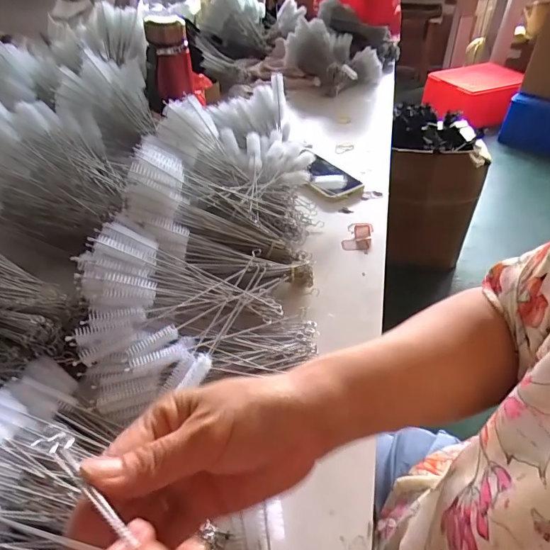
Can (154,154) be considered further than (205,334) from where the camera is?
Yes

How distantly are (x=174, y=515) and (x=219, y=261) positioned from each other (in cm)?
29.8

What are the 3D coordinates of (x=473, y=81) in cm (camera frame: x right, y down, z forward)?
(115.5, -113.0, 243.8)

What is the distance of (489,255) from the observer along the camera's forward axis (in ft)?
5.67

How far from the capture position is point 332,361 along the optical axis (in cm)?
24.6

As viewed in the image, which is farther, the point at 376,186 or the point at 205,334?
the point at 376,186

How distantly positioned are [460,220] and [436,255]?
15.4 centimetres

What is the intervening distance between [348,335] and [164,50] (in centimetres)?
56.5

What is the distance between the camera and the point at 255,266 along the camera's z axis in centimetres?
49.5

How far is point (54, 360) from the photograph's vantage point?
14.84 inches

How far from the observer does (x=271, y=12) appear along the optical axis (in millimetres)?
1323

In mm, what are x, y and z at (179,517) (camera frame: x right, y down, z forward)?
(-51, 130, 223)

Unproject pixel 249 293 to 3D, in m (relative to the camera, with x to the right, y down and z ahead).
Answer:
(-0.028, 0.021, 0.457)

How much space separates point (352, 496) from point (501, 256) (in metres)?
1.77

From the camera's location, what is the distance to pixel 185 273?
44.3 cm

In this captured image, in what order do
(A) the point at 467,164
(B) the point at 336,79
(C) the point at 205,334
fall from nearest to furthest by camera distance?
(C) the point at 205,334 < (B) the point at 336,79 < (A) the point at 467,164

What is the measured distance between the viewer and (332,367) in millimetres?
241

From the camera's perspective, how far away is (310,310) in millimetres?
475

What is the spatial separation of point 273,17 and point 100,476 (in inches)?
57.28

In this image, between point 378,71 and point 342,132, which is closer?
point 342,132

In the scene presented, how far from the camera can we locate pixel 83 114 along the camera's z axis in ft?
1.94

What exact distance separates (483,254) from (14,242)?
1.71 meters

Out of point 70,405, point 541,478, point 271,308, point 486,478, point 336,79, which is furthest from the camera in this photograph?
point 336,79
